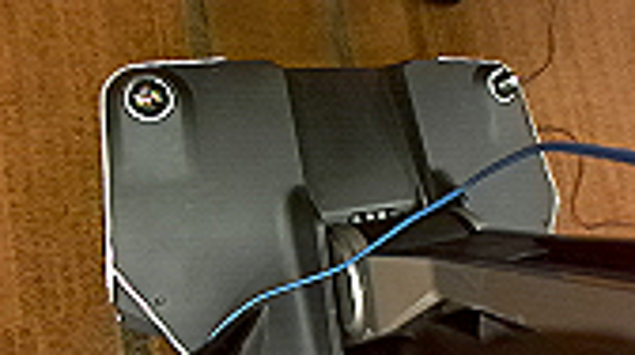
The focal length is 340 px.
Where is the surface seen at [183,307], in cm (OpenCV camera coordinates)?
(-14.8, 14.5, 38.0)

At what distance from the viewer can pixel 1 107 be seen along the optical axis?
593mm

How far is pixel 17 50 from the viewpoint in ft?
2.005

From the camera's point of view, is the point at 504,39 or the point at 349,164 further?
the point at 504,39

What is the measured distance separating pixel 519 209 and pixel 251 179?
41.7 centimetres

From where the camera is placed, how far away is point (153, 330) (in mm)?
389

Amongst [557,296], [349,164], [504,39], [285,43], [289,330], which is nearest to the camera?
[557,296]

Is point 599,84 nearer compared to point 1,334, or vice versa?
point 1,334

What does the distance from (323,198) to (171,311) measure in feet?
0.740

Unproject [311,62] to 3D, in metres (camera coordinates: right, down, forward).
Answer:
(-0.012, -0.265, 0.785)

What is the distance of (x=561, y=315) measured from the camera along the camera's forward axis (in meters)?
0.165

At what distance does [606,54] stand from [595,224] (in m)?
0.563

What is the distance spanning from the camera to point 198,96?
0.433m

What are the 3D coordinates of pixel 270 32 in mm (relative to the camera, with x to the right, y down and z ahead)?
(-104, -325, 763)

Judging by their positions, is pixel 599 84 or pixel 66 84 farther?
pixel 599 84

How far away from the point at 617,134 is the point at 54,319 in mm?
1535

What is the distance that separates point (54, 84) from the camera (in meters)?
0.620

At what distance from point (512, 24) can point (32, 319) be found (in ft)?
4.370

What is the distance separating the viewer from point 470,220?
1.274ft

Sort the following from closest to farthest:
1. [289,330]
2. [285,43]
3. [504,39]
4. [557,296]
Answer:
[557,296] → [289,330] → [285,43] → [504,39]

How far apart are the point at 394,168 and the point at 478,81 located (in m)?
0.218

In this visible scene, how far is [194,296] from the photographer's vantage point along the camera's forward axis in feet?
1.261

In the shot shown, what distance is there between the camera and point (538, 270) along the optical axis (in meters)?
0.183
